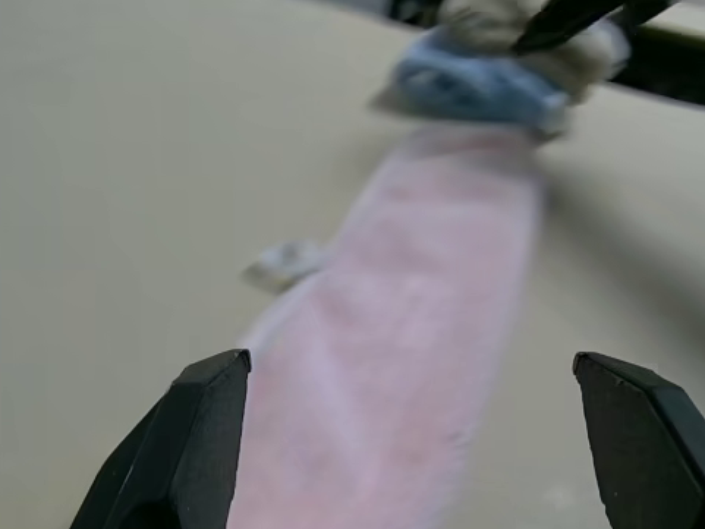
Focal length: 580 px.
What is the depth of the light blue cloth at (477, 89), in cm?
50.9
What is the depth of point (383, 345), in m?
0.28
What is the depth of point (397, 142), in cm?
46.0
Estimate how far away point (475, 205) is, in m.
0.40
